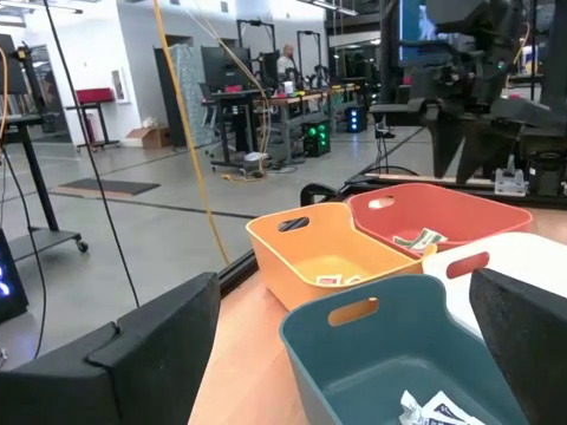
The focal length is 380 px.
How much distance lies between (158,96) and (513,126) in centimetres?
526.6

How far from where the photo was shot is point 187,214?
2.796 meters

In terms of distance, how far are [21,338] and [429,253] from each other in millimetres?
1828

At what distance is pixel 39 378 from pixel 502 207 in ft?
1.670

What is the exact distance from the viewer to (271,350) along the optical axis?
1.268 feet

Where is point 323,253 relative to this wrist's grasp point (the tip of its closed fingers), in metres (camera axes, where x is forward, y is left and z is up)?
(0.433, -0.040, -0.038)

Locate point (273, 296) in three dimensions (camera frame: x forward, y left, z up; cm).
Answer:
(47.9, 1.2, -10.6)

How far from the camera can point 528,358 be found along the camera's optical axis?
0.079m

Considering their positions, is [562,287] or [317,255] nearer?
[562,287]

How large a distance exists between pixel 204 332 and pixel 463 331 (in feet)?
0.851

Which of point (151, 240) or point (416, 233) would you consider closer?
point (416, 233)

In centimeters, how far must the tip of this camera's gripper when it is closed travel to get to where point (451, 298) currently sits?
23.9

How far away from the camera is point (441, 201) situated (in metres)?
0.554

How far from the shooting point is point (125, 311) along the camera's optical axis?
5.681 ft

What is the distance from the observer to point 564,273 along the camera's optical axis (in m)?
0.312

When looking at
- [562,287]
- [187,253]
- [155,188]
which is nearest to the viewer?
[562,287]

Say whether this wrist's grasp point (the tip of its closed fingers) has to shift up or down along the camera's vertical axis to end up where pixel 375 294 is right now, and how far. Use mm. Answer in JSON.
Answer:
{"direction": "down", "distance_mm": 48}

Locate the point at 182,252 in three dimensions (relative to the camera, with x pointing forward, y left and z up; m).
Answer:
(2.219, 0.572, -0.227)

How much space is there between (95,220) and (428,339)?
9.884 feet

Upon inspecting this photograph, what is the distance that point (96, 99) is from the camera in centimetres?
495.9

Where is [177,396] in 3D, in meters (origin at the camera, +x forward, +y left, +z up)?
(0.082, 0.022, -0.039)

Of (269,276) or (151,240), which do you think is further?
(151,240)

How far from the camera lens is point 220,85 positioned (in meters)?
3.888

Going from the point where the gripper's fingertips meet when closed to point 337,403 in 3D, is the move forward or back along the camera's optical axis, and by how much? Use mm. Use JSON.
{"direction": "forward", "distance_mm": 196}

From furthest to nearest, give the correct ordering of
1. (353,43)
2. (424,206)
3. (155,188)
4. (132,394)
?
(353,43) → (155,188) → (424,206) → (132,394)

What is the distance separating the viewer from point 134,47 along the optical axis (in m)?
4.784

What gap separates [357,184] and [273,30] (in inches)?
170.96
